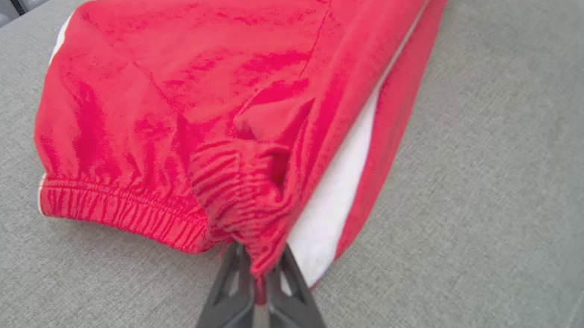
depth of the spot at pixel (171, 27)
266 millimetres

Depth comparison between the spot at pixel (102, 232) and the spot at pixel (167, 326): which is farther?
The spot at pixel (102, 232)

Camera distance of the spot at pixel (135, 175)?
181 millimetres

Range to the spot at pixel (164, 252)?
177 millimetres

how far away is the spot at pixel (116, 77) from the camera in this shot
222 millimetres

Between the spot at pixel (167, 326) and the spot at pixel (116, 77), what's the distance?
150 millimetres

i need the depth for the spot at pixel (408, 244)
190 millimetres

